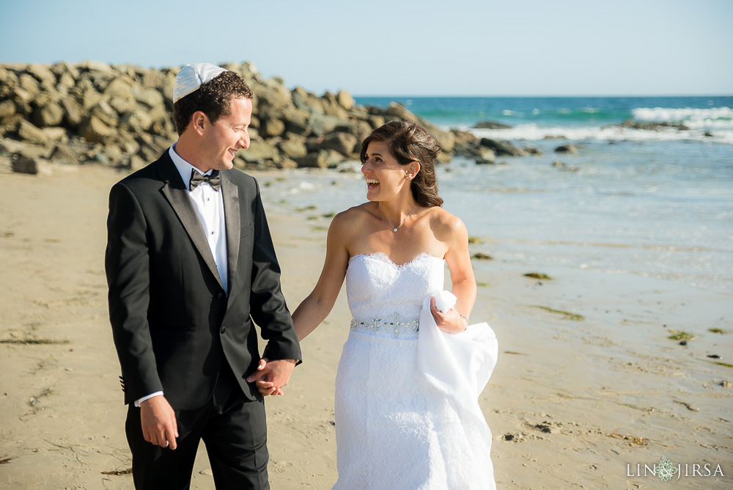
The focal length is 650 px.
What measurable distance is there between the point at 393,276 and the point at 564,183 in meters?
17.6

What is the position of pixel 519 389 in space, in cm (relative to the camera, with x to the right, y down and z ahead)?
(120, 113, 511)

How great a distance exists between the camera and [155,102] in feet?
85.7

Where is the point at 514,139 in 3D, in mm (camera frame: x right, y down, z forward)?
(9483, -6800, 41688)

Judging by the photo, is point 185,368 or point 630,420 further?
point 630,420

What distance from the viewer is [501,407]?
479cm

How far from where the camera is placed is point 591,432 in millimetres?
4422

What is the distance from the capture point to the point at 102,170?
17344mm

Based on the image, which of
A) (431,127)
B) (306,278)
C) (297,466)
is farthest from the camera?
(431,127)

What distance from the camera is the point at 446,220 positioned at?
3.13 meters

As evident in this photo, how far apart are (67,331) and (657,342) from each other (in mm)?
5398

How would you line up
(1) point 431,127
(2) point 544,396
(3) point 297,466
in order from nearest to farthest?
(3) point 297,466, (2) point 544,396, (1) point 431,127

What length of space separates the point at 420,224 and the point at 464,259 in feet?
0.92

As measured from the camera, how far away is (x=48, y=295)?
650 cm

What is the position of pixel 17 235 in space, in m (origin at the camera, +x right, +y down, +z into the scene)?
(-4.77, -0.13, 8.87)

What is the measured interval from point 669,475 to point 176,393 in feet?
10.1

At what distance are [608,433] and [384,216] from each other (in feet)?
8.00

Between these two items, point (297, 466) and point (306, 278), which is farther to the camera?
point (306, 278)

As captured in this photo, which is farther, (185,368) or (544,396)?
(544,396)

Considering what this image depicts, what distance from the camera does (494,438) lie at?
4332 mm

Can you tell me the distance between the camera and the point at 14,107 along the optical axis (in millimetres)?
23672

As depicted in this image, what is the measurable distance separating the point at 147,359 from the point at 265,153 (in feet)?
66.5

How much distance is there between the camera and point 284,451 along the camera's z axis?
4082 millimetres
